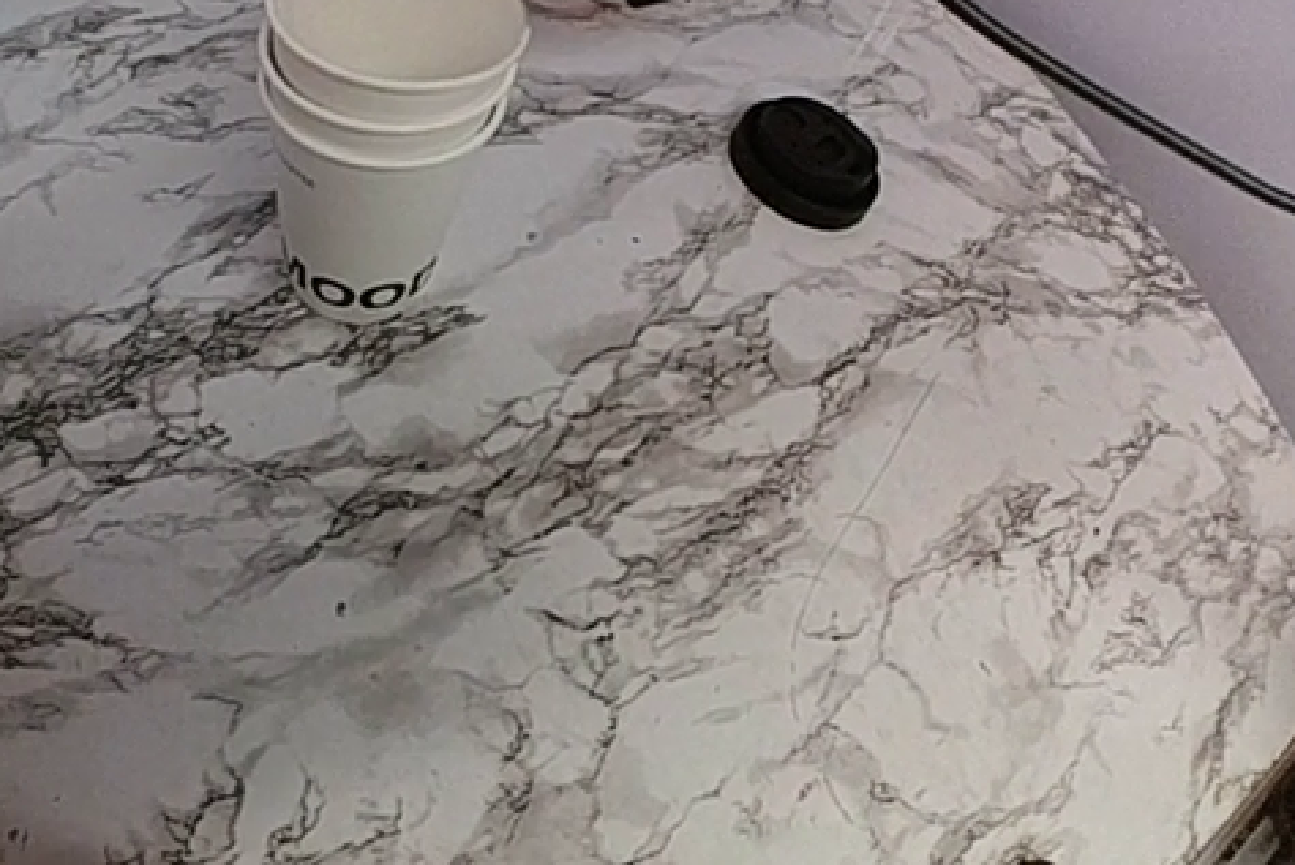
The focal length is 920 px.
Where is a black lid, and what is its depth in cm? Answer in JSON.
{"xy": [797, 154], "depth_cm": 47.6}
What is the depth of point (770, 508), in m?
0.394
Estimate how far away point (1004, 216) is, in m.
0.556
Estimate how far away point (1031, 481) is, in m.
0.450
